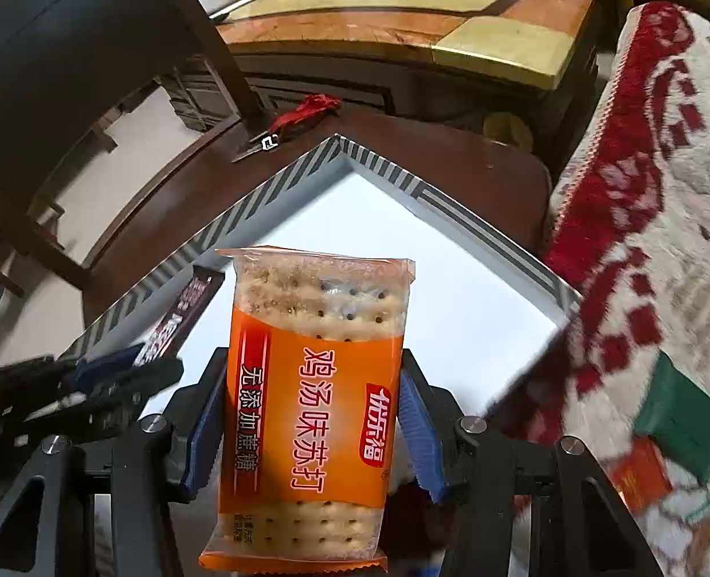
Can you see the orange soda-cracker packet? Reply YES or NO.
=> YES
